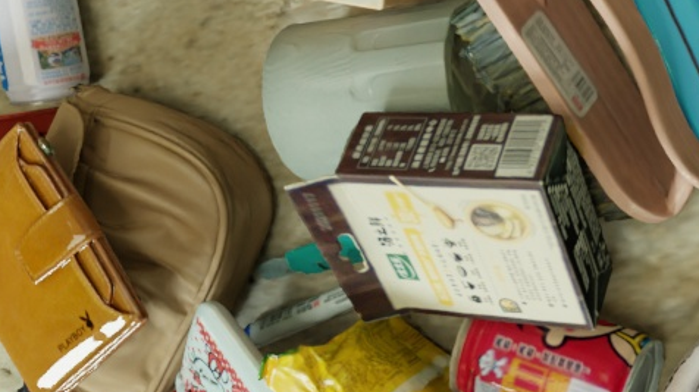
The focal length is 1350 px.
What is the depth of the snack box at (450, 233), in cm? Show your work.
Edges: (295, 208), (601, 223)
Physical size: about 14.7 cm
Apparent size = sqrt((601 - 295)^2 + (223 - 208)^2) = 306 px
Distance from the camera = focal length * physical size / apparent size = 1350 * 14.7 / 306 = 64.9 cm
